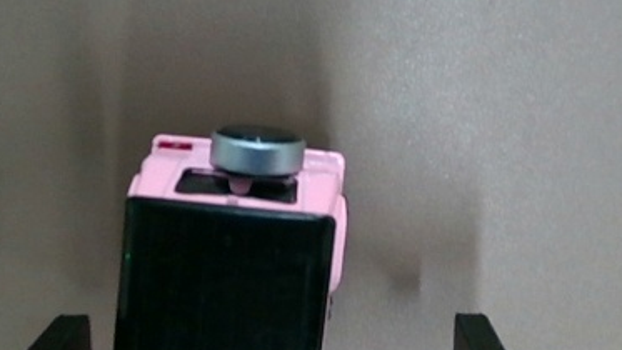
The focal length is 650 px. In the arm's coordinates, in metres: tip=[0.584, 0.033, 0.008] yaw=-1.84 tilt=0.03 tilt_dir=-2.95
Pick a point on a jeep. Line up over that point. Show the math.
Jeep: at (224, 320)
Spot straight below the gripper: (273, 329)
Error right in the image ≈ -0.008 m
Error up in the image ≈ 0.021 m
Image right, in the arm's axes = (cos(yaw), sin(yaw)) = (cos(-1.84), sin(-1.84)) = (-0.266, -0.964)
Image up, in the arm's axes = (-sin(yaw), cos(yaw)) = (0.964, -0.266)
Move = error right · image right + error up · image up = -0.008 · (-0.266, -0.964) + 0.021 · (0.964, -0.266) = (0.022, 0.002) m
New position = tip + move = (0.584, 0.033) + (0.022, 0.002) = (0.606, 0.035) m
Distance to move = √(0.022² + 0.002²) = 0.022 m
Lined up before the move (within 0.02 m)? 0.022 ≥ 0.02, so no
